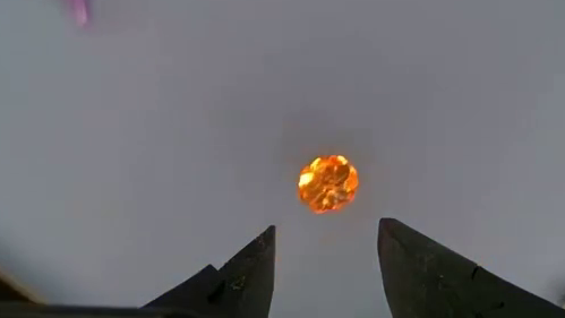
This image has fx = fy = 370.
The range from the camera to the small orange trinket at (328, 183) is 0.150 m.
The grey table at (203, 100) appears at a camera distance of 0.142 m.
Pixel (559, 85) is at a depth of 0.139 m.
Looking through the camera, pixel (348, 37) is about 0.135 m away.
